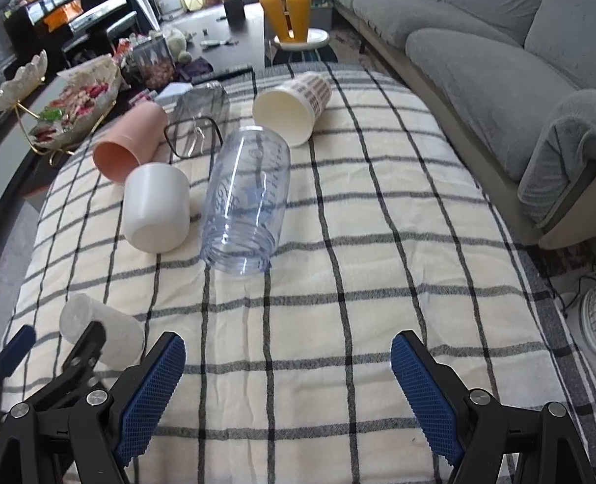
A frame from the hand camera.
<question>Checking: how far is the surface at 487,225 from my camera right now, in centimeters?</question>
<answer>I'd estimate 25.6 centimeters.</answer>
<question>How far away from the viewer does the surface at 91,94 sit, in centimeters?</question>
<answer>The depth is 56.3 centimeters.</answer>
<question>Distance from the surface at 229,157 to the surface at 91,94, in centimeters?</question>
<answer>Looks like 63.4 centimeters.</answer>
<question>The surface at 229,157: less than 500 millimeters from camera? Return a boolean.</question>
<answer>True</answer>
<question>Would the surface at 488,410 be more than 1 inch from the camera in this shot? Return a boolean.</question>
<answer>True</answer>
